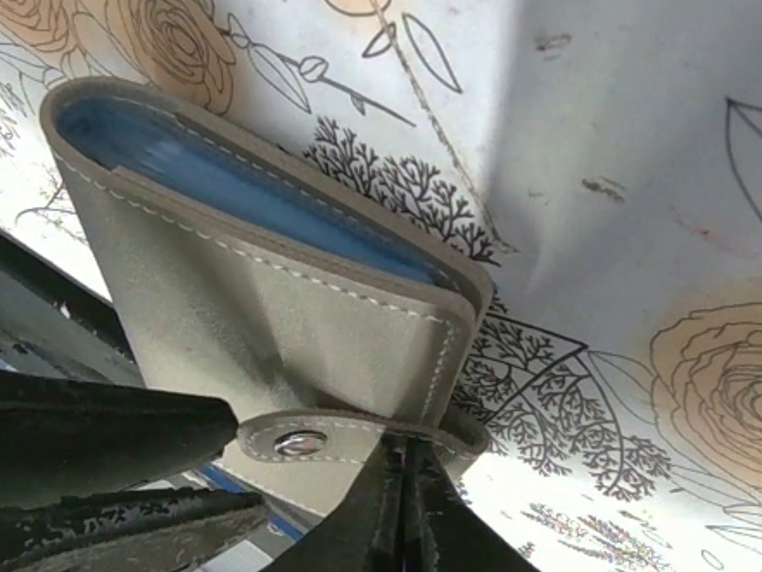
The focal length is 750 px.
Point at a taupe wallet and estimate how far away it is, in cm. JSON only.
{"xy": [303, 310], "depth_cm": 12.1}
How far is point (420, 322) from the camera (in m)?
0.111
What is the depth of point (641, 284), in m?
0.096
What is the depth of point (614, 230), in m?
0.092
